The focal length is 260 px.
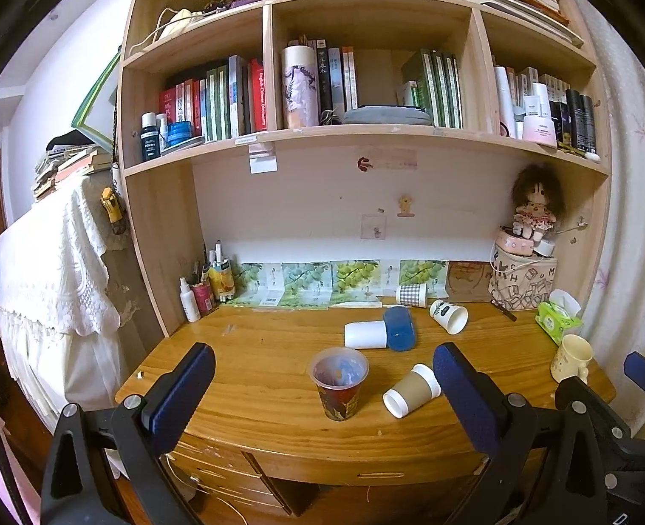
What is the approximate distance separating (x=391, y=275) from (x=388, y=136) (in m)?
0.40

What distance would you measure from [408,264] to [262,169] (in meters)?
0.50

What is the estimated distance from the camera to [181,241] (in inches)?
26.42

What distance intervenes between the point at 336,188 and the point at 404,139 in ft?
0.76

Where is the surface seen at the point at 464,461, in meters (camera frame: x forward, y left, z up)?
(0.282, -0.231, -0.318)

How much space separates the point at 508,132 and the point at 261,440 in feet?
2.21

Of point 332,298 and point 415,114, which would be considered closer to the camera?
point 415,114

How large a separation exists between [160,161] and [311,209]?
16.55 inches

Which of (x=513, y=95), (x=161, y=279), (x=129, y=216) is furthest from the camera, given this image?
(x=161, y=279)

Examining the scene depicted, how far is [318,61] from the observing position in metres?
0.43

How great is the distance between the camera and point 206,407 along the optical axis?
1.288ft

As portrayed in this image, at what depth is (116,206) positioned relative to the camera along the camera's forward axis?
0.44 m

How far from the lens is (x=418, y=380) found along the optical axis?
14.57 inches

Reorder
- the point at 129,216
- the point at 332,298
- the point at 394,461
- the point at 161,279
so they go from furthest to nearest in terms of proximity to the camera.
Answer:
1. the point at 332,298
2. the point at 161,279
3. the point at 129,216
4. the point at 394,461

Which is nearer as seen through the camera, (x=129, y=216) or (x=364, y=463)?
(x=364, y=463)

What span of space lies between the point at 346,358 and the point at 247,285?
534 millimetres

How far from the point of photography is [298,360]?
522 millimetres

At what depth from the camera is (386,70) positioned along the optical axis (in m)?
0.54

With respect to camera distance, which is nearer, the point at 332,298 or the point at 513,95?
the point at 513,95

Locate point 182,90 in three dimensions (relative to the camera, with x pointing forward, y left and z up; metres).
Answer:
(0.480, 0.349, 0.433)

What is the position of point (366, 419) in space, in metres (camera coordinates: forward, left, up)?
(0.368, -0.073, -0.257)

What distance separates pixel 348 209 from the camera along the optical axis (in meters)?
0.70

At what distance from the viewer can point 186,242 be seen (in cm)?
69.4
